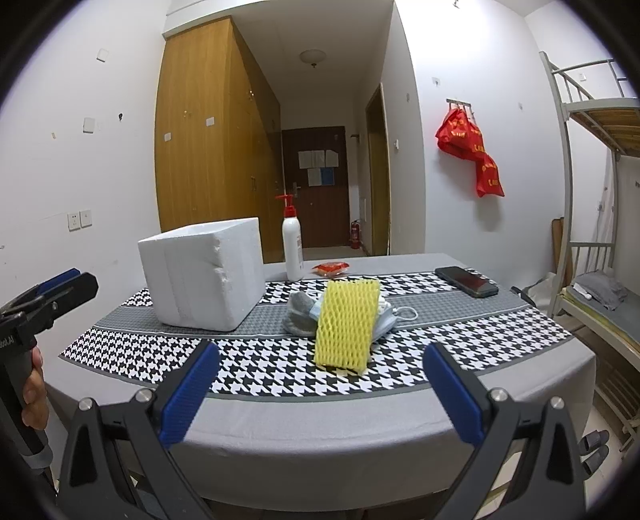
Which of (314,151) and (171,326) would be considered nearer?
(171,326)

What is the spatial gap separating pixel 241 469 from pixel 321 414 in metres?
0.100

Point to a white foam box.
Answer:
(204, 275)

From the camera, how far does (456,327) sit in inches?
13.01

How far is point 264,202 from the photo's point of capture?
8.309ft

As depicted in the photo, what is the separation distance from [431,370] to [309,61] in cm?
309.6

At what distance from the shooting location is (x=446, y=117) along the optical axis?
117.0 centimetres

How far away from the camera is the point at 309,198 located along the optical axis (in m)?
3.925

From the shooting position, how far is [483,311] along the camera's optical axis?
0.361m

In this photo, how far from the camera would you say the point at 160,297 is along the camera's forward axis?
0.363m

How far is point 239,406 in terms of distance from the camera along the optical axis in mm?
221

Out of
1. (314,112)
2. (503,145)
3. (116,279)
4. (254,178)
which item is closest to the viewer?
(116,279)

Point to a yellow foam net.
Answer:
[345,326]

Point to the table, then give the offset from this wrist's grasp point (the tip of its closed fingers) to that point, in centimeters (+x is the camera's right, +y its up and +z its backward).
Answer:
[360,424], offset (3.6, -10.5, -6.6)

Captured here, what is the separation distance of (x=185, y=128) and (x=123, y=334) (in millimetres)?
1588

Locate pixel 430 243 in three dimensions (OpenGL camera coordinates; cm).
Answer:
(70.8, 18.6, -146.0)

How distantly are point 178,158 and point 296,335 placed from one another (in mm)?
1669

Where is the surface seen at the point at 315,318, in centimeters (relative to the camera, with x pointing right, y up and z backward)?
(-0.6, -6.3, -33.3)

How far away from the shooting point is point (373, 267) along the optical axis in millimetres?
632

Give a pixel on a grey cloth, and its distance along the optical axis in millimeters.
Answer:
(300, 314), 344 millimeters

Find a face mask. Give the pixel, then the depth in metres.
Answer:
[390, 315], 0.345 metres

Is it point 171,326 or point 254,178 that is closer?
point 171,326
